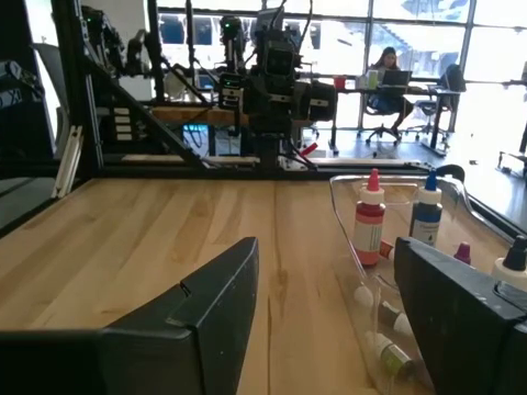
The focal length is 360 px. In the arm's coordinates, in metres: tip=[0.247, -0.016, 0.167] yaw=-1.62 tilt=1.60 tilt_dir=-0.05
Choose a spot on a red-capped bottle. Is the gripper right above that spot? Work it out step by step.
Red-capped bottle: pixel (370, 206)
Going straight down, the gripper lands: below the picture
Gap right in the picture ≈ 0.068 m
Gap up in the picture ≈ 0.297 m
Picture right, in the arm's axes = (cos(yaw), sin(yaw)) = (cos(-1.62), sin(-1.62)) = (-0.049, -0.999)
Picture up, in the arm's axes = (-sin(yaw), cos(yaw)) = (0.999, -0.049)
Move = gap right × picture right + gap up × picture up = 0.068 × (-0.049, -0.999) + 0.297 × (0.999, -0.049) = (0.293, -0.082) m
Goal = tip + move = (0.247, -0.016) + (0.293, -0.082) = (0.540, -0.098) m
Distance to move = √(0.293² + (-0.082)²) = 0.304 m
Lined up (within 0.02 m)? 0.304 ≥ 0.02, so no
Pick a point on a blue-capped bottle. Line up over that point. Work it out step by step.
Blue-capped bottle: pixel (426, 218)
Going straight down, the gripper lands: below the picture
Gap right in the picture ≈ 0.139 m
Gap up in the picture ≈ 0.304 m
Picture right, in the arm's axes = (cos(yaw), sin(yaw)) = (cos(-1.62), sin(-1.62)) = (-0.049, -0.999)
Picture up, in the arm's axes = (-sin(yaw), cos(yaw)) = (0.999, -0.049)
Move = gap right × picture right + gap up × picture up = 0.139 × (-0.049, -0.999) + 0.304 × (0.999, -0.049) = (0.297, -0.154) m
Goal = tip + move = (0.247, -0.016) + (0.297, -0.154) = (0.544, -0.170) m
Distance to move = √(0.297² + (-0.154)²) = 0.335 m
Lined up already (within 0.02 m)? 0.335 ≥ 0.02, so no
